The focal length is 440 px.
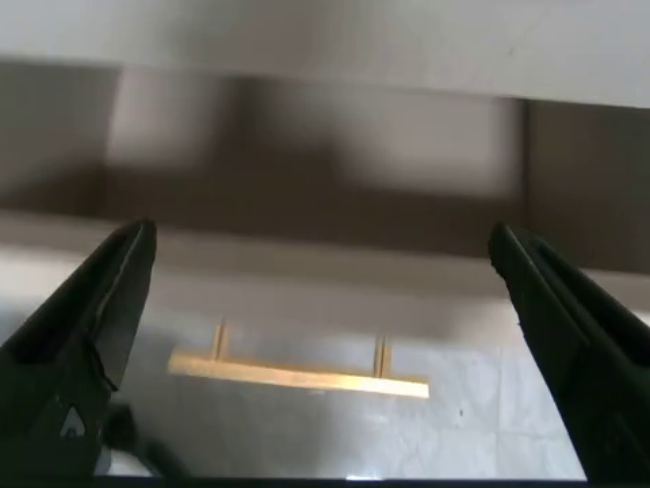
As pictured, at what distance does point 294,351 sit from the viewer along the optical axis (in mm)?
352

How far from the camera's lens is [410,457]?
13.34 inches

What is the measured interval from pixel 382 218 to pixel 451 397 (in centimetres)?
14.9

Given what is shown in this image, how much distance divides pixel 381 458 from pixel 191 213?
0.239 meters

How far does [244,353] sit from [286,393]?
0.151ft

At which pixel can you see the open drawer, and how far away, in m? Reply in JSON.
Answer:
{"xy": [309, 176], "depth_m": 0.368}

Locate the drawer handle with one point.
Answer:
[295, 373]

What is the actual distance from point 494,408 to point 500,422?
11mm

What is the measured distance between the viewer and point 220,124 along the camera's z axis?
1.200 ft

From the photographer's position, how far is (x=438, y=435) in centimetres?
34.3

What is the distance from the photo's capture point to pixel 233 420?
337 millimetres

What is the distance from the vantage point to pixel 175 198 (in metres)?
0.351

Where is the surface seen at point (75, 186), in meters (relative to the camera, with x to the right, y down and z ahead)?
(-0.174, -0.040, 0.297)

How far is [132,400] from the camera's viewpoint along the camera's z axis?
331mm

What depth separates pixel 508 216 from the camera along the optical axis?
1.197 ft

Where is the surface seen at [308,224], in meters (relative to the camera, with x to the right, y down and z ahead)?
(-0.014, -0.016, 0.360)
